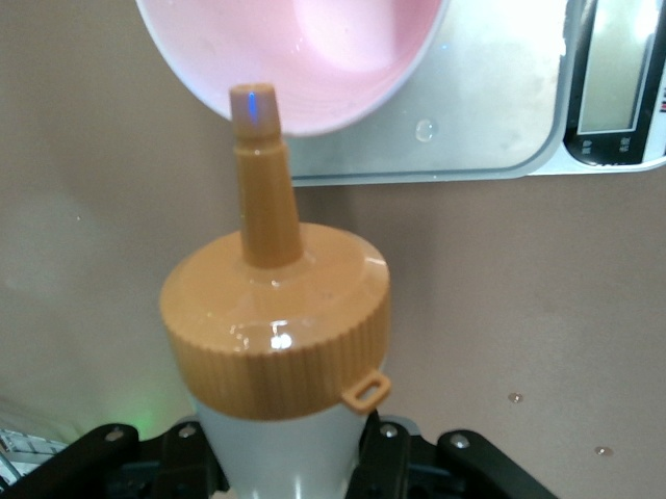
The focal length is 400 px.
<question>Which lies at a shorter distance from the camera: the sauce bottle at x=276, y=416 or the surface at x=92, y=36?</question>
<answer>sauce bottle at x=276, y=416</answer>
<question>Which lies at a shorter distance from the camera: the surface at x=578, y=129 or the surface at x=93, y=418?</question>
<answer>surface at x=578, y=129</answer>
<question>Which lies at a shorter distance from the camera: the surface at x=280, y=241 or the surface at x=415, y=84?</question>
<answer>surface at x=280, y=241</answer>
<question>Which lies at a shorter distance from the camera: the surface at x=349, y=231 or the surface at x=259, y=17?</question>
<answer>surface at x=259, y=17</answer>
